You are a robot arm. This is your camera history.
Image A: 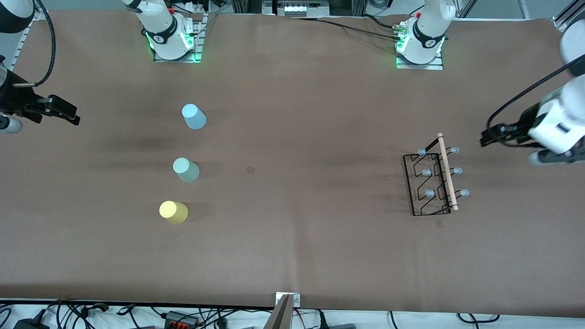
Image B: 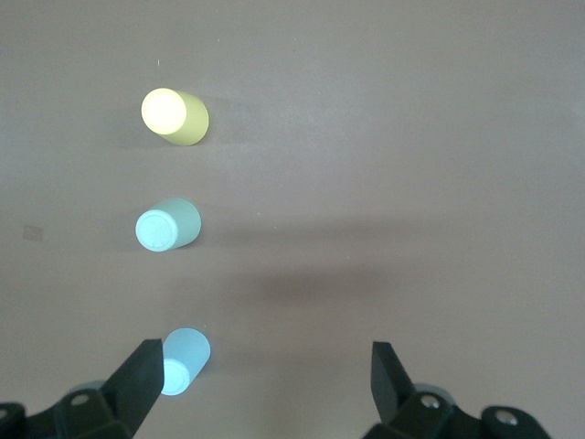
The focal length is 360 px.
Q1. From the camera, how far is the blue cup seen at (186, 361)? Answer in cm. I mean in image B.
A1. About 50.4 cm.

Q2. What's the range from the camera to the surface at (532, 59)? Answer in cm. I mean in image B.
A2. About 50.6 cm.

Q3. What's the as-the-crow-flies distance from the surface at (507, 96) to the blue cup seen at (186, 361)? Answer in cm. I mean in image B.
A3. About 60.6 cm.

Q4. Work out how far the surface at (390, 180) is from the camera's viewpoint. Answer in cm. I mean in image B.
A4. About 53.4 cm.

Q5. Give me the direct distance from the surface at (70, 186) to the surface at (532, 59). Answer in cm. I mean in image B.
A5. About 71.0 cm.

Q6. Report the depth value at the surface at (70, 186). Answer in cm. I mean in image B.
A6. About 53.6 cm.

